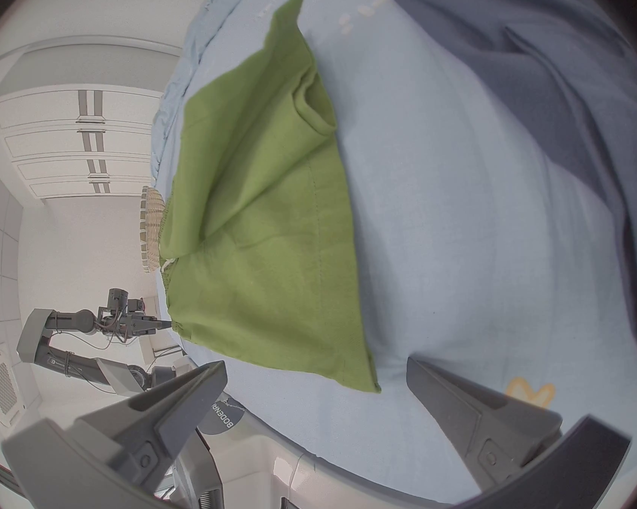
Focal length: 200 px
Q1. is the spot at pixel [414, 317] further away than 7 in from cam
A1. No

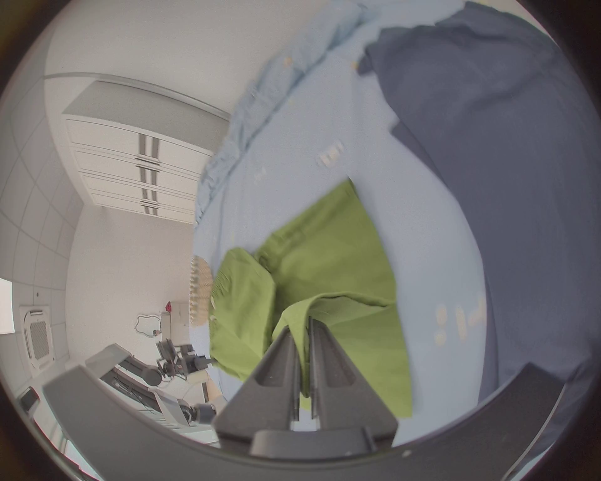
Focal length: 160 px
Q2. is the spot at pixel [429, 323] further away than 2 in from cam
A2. Yes

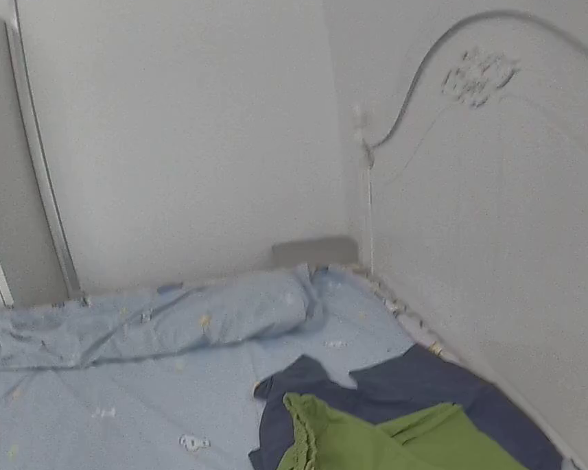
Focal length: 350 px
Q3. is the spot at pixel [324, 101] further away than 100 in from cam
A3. No

